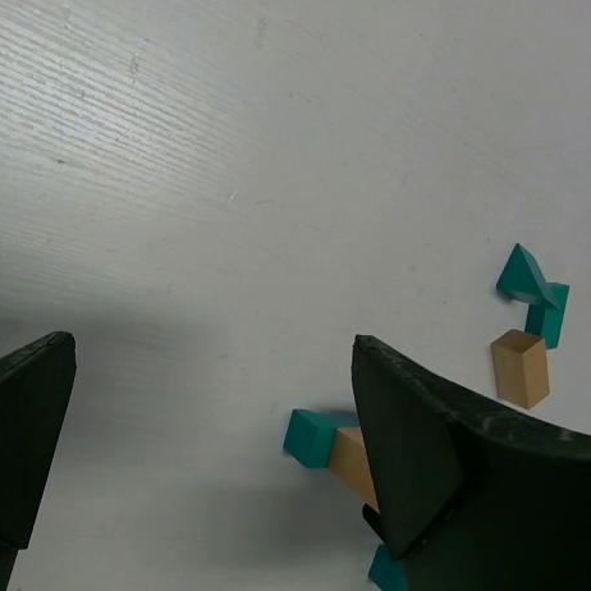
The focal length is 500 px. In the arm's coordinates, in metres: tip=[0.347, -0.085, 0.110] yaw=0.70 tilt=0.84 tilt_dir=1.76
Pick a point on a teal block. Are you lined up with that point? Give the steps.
Teal block: pixel (543, 321)
Going straight down, the gripper lands at: (119, 292)
Offset right in the image ≈ 0.308 m
Offset up in the image ≈ -0.045 m
Image right, in the arm's axes = (cos(yaw), sin(yaw)) = (cos(0.70), sin(0.70)) = (0.765, 0.644)
Image up, in the arm's axes = (-sin(yaw), cos(yaw)) = (-0.644, 0.765)
Move = offset right * image right + offset up * image up = 0.308 * (0.765, 0.644) + (-0.045) * (-0.644, 0.765) = (0.265, 0.164) m
Goal = tip + move = (0.347, -0.085) + (0.265, 0.164) = (0.612, 0.079) m
Length of the move = sqrt(0.265^2 + 0.164^2) = 0.312 m
Lined up (within 0.02 m)? 0.312 >= 0.02, so no
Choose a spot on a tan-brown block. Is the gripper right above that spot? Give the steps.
Tan-brown block: pixel (521, 353)
Going straight down, the gripper lands at: (119, 292)
Offset right in the image ≈ 0.270 m
Offset up in the image ≈ -0.061 m
Image right, in the arm's axes = (cos(yaw), sin(yaw)) = (cos(0.70), sin(0.70)) = (0.765, 0.644)
Image up, in the arm's axes = (-sin(yaw), cos(yaw)) = (-0.644, 0.765)
Move = offset right * image right + offset up * image up = 0.270 * (0.765, 0.644) + (-0.061) * (-0.644, 0.765) = (0.246, 0.127) m
Goal = tip + move = (0.347, -0.085) + (0.246, 0.127) = (0.593, 0.042) m
Length of the move = sqrt(0.246^2 + 0.127^2) = 0.277 m
Lined up (within 0.02 m)? 0.277 >= 0.02, so no
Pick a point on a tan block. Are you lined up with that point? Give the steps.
Tan block: pixel (347, 462)
Going straight down, the gripper lands at: (119, 292)
Offset right in the image ≈ 0.108 m
Offset up in the image ≈ -0.095 m
Image right, in the arm's axes = (cos(yaw), sin(yaw)) = (cos(0.70), sin(0.70)) = (0.765, 0.644)
Image up, in the arm's axes = (-sin(yaw), cos(yaw)) = (-0.644, 0.765)
Move = offset right * image right + offset up * image up = 0.108 * (0.765, 0.644) + (-0.095) * (-0.644, 0.765) = (0.144, -0.003) m
Goal = tip + move = (0.347, -0.085) + (0.144, -0.003) = (0.491, -0.088) m
Length of the move = sqrt(0.144^2 + (-0.003)^2) = 0.144 m
Lined up (within 0.02 m)? 0.144 >= 0.02, so no
